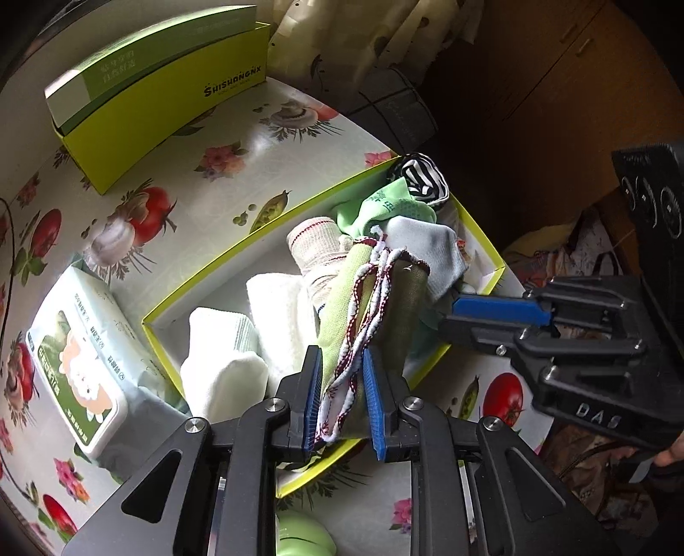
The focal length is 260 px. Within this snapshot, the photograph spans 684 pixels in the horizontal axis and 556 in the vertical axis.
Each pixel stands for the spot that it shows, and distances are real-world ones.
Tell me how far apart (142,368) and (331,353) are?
0.387 feet

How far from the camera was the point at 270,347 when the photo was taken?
155 millimetres

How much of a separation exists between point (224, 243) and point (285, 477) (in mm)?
188

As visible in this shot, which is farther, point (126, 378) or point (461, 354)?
point (461, 354)

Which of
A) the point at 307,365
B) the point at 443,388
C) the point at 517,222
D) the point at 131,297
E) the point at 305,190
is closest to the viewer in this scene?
the point at 307,365

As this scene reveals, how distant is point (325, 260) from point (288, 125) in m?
0.200

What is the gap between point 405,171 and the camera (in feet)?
0.758

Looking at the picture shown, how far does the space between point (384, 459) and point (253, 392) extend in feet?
0.311

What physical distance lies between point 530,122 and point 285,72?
2.415ft

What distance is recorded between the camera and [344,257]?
0.170m

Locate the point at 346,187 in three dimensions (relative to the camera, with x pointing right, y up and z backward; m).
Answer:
(0.006, 0.086, -0.217)

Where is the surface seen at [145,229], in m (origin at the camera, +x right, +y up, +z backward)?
(-0.181, 0.054, -0.191)

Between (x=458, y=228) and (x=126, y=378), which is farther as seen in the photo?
(x=458, y=228)

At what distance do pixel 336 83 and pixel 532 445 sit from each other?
23.85 inches

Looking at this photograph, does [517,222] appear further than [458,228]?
Yes

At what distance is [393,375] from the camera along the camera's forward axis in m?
0.099

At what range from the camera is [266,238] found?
19.2 cm

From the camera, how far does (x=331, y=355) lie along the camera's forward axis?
5.31 inches

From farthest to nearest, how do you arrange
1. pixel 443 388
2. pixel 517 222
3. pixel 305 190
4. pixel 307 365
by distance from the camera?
pixel 517 222, pixel 305 190, pixel 443 388, pixel 307 365

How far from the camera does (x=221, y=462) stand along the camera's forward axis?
0.215 feet

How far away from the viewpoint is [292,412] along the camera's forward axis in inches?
3.06

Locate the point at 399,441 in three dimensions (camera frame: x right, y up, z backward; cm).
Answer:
(1.8, -4.6, -6.8)

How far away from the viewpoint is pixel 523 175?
67.8 cm
